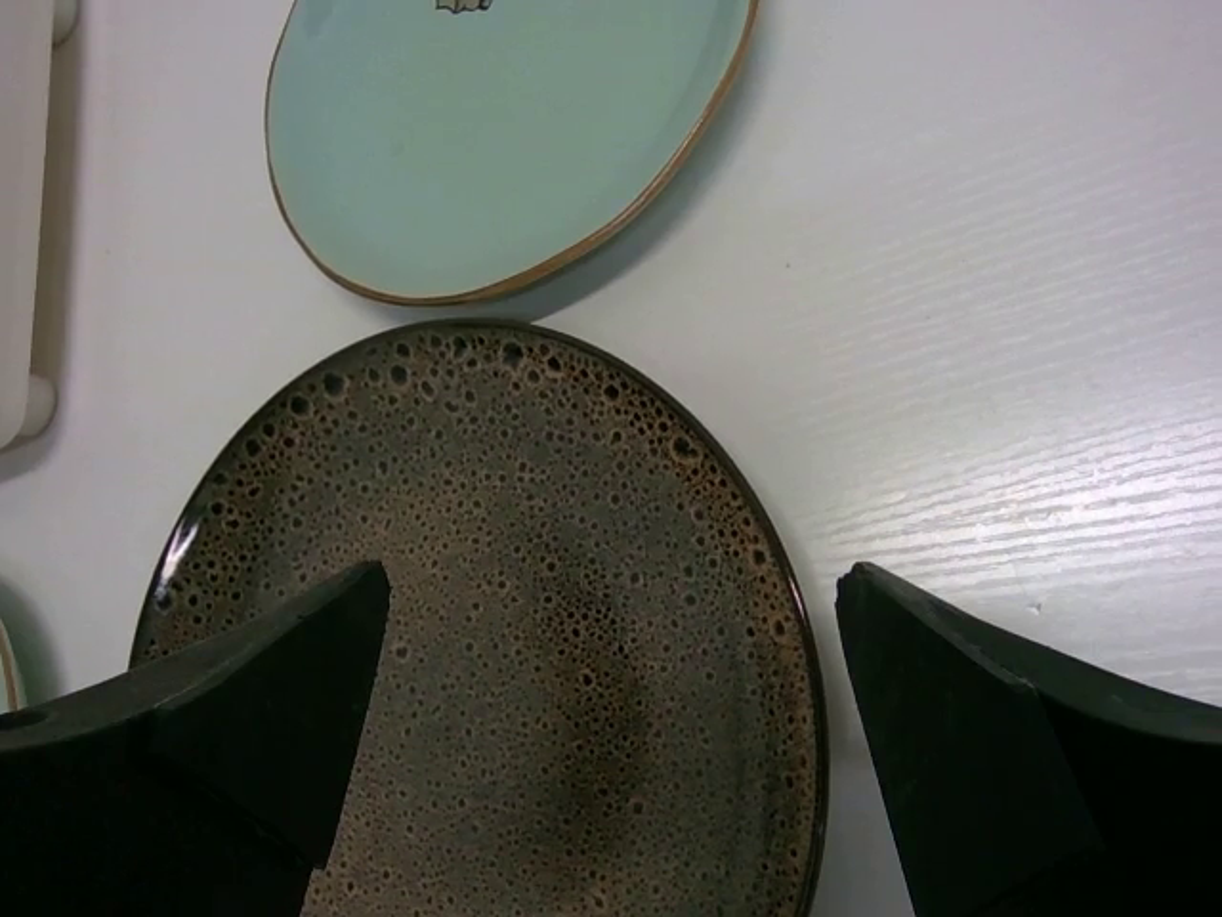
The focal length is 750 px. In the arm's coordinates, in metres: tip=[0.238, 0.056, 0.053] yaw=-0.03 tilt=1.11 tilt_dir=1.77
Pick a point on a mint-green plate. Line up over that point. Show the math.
Mint-green plate: at (464, 151)
Going straight down, the gripper lands at: (702, 589)
Gap right in the picture ≈ -0.089 m
Gap up in the picture ≈ 0.160 m
Picture right, in the arm's axes = (cos(yaw), sin(yaw)) = (cos(-0.03), sin(-0.03)) = (1.000, -0.030)
Picture up, in the arm's axes = (-sin(yaw), cos(yaw)) = (0.030, 1.000)
Move = gap right × picture right + gap up × picture up = -0.089 × (1.000, -0.030) + 0.160 × (0.030, 1.000) = (-0.084, 0.163) m
New position = tip + move = (0.238, 0.056) + (-0.084, 0.163) = (0.154, 0.219) m
Length of the move = √((-0.084)² + 0.163²) = 0.183 m
Lined up already (within 0.02 m)? 0.183 ≥ 0.02, so no
